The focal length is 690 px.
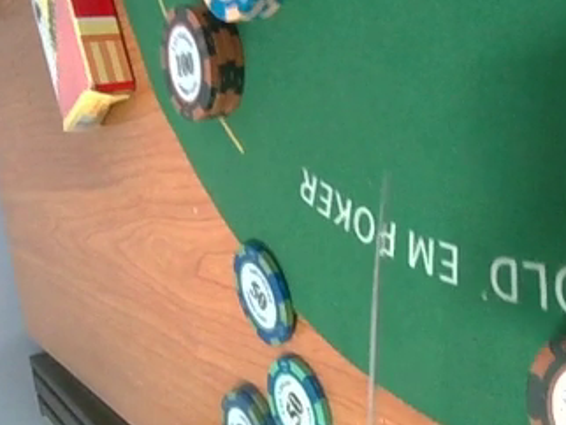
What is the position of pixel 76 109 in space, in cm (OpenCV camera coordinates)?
(-10.1, -5.0, 35.6)

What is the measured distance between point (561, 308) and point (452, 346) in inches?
1.52

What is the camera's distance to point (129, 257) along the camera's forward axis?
0.395m

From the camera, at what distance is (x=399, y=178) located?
0.591 feet

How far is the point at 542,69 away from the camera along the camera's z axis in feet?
0.447

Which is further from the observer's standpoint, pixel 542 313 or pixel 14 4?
pixel 14 4

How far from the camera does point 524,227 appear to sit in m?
0.147

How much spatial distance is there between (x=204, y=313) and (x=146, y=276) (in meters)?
0.070

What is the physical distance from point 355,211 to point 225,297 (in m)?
0.112

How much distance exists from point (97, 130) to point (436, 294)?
0.901 feet

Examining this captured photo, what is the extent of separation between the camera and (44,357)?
73.7 centimetres

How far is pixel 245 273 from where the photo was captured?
264 millimetres

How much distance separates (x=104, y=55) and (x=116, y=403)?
0.829 feet

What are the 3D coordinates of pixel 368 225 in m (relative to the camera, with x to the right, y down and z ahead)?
(0.025, 0.004, 0.196)

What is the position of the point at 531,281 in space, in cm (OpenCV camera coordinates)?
(5.5, 1.5, 14.7)

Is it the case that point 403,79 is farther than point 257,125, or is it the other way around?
point 257,125

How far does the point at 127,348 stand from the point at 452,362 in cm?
29.6

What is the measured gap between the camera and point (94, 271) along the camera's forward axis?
0.464 meters

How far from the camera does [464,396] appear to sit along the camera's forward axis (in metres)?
0.173

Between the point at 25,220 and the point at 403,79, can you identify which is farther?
the point at 25,220

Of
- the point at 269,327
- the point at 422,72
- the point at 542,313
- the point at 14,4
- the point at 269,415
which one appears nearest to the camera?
the point at 542,313

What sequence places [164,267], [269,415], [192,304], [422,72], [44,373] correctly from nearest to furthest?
[422,72] → [269,415] → [192,304] → [164,267] → [44,373]

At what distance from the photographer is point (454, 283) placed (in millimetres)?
169
